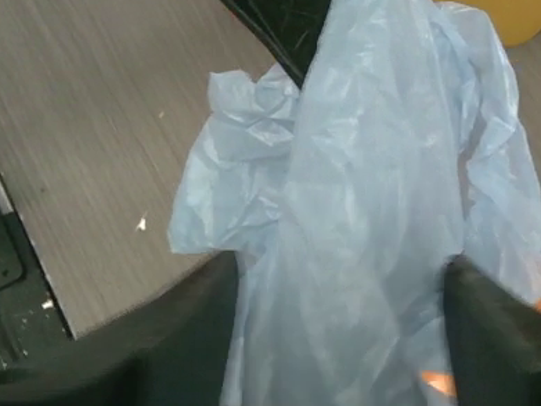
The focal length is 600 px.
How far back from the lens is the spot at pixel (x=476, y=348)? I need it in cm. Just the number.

10.3

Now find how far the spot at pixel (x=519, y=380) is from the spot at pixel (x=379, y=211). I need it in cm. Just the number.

4.6

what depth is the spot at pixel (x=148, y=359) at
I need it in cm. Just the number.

8.6

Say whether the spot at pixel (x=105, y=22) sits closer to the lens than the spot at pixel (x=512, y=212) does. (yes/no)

no

